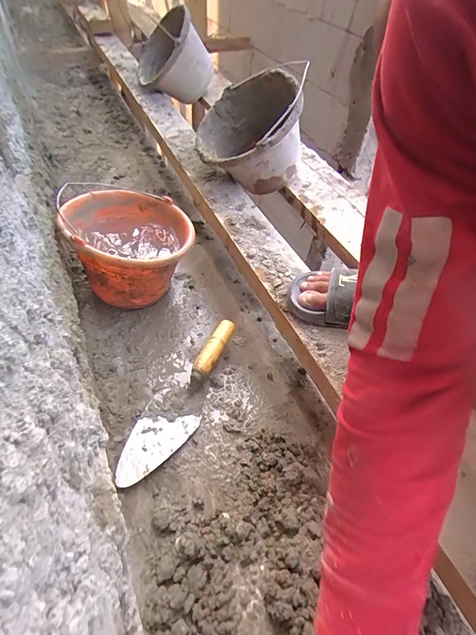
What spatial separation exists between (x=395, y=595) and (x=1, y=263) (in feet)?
1.278

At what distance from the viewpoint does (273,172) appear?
736 mm

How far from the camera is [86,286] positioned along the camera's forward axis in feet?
2.301

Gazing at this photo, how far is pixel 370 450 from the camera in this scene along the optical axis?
24.0 centimetres

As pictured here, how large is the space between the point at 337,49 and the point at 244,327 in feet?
3.750

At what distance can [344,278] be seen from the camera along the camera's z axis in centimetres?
53.7

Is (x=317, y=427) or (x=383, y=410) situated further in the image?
(x=317, y=427)

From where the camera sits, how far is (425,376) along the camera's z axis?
0.229 meters

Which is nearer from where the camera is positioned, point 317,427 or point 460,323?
point 460,323

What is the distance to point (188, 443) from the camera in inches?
20.96

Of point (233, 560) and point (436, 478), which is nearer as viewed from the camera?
point (436, 478)

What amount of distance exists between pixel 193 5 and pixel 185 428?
1.805m

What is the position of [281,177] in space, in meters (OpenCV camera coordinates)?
(0.097, -0.316, 0.756)

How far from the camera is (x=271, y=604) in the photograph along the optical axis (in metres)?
0.366

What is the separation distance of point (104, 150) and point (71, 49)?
0.835 meters

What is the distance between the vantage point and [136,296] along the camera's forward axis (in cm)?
65.3

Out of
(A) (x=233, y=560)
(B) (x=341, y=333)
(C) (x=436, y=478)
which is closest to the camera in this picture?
(C) (x=436, y=478)

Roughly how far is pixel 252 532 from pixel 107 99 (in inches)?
67.51

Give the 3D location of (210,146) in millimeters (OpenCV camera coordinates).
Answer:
(-62, -388, 758)

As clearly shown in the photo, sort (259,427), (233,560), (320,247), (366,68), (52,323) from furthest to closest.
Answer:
(320,247) → (366,68) → (259,427) → (233,560) → (52,323)

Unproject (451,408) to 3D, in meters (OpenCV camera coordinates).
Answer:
(0.148, 0.063, 0.232)

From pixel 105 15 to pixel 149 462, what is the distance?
6.818ft

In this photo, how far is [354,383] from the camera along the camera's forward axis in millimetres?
256
